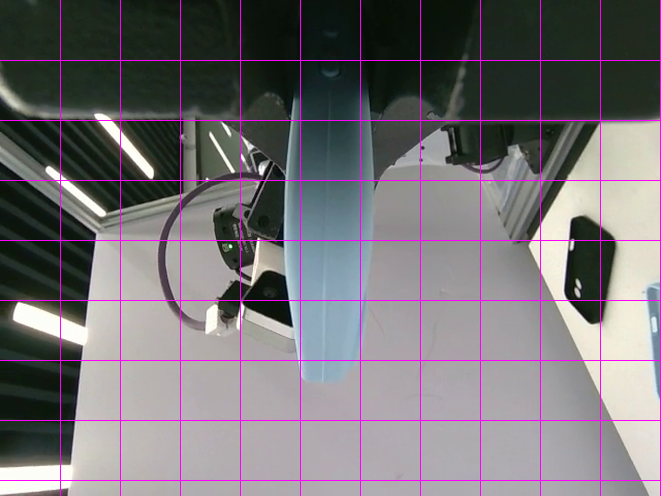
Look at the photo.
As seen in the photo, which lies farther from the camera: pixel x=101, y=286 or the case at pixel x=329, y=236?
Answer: pixel x=101, y=286
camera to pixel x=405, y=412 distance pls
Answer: 0.69 meters
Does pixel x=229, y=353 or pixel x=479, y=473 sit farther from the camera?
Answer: pixel x=229, y=353
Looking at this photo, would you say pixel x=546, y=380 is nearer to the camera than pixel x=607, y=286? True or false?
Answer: false
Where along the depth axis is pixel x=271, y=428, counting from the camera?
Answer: 0.70 meters
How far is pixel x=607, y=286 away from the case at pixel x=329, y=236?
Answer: 0.60 meters
